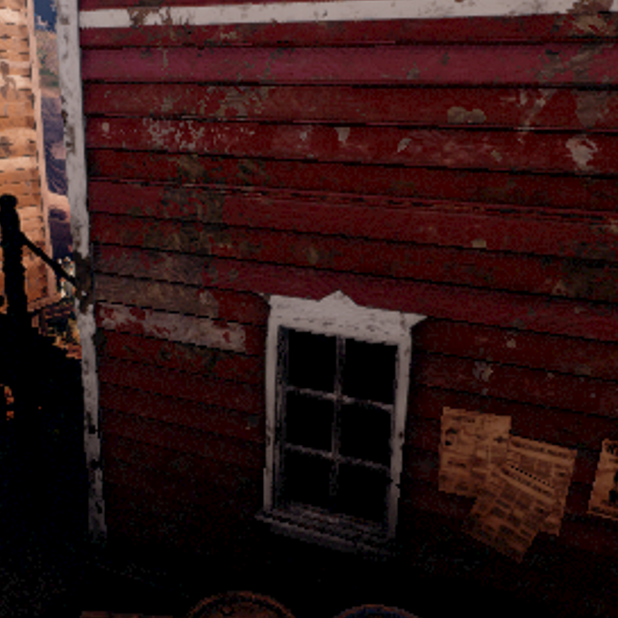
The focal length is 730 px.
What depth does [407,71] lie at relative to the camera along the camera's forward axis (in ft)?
13.2

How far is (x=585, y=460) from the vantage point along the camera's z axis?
4.20 meters

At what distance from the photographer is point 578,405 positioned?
4130 millimetres

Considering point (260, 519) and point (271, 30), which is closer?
point (271, 30)

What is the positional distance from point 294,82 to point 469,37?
1003mm

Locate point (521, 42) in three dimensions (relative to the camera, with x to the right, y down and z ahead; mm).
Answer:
(1058, -1342, 3802)

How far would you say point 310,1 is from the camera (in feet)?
13.5

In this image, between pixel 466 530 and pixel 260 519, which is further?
pixel 260 519

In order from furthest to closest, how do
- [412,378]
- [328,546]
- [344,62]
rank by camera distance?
1. [328,546]
2. [412,378]
3. [344,62]

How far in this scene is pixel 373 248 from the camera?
4360 millimetres

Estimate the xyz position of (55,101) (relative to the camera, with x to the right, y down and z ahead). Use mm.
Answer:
(-9396, -7603, 26438)

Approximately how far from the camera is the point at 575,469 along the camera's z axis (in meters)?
4.22

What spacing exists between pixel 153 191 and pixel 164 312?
2.74 feet

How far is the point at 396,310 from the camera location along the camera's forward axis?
4.38 m

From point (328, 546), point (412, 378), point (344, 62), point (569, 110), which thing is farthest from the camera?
point (328, 546)

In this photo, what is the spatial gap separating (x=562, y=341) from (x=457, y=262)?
0.71m

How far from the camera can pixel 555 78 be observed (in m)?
3.78

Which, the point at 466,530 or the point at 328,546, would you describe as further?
the point at 328,546

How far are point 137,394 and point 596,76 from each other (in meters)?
3.60

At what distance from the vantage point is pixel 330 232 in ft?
14.5

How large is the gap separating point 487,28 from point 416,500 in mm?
2792

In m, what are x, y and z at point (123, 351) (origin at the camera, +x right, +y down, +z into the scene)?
(-1.37, 0.32, 5.25)

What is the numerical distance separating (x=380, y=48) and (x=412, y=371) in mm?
1860
